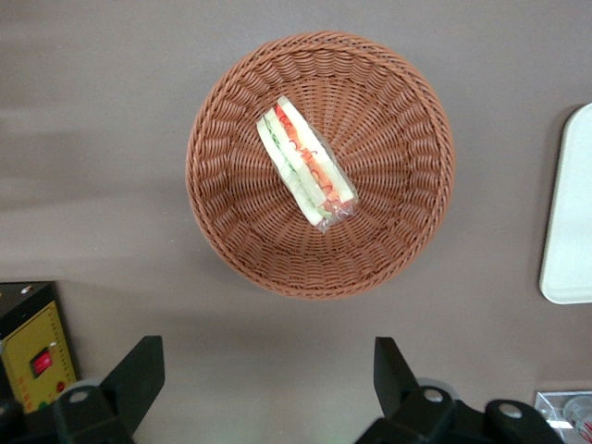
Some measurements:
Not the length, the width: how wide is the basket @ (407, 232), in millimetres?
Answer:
290 millimetres
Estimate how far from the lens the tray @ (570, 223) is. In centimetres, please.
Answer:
46.5 centimetres
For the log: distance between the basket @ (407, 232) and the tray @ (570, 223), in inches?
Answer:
9.0 inches
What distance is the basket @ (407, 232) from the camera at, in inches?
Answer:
16.8 inches
